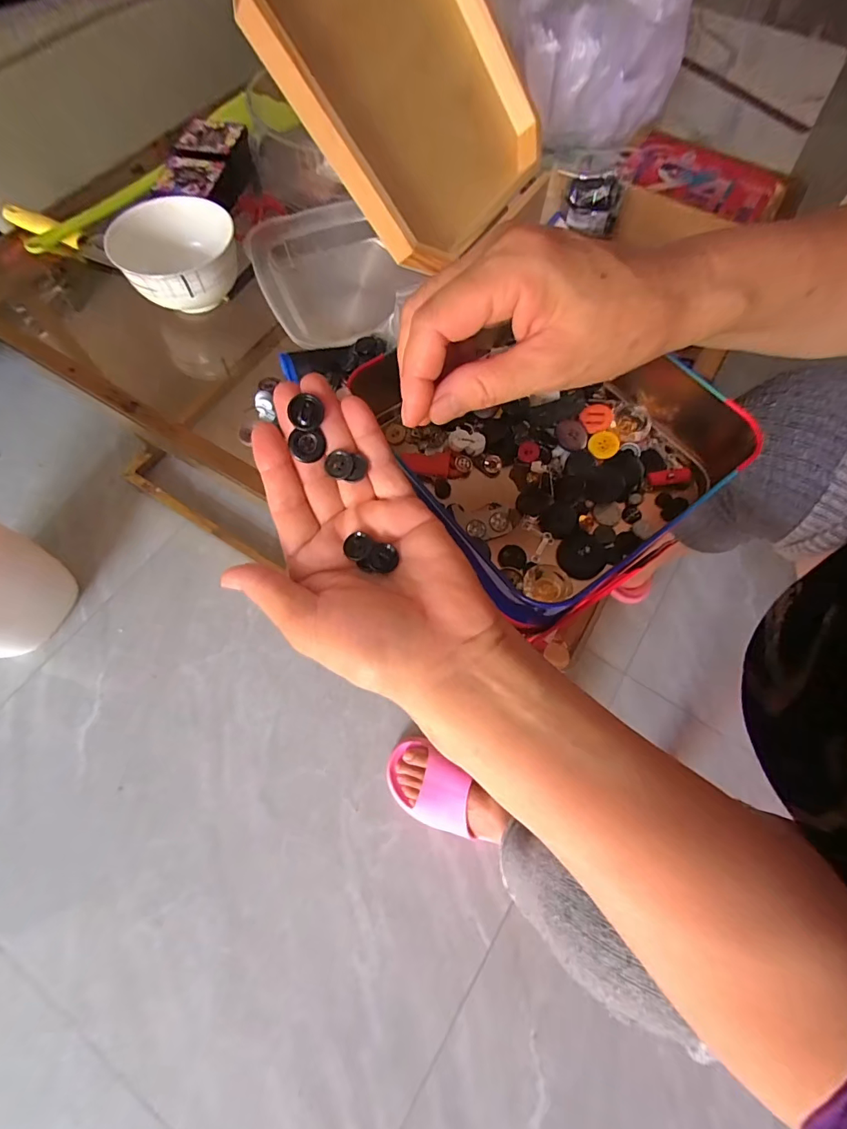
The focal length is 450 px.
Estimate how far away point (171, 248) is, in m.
0.442
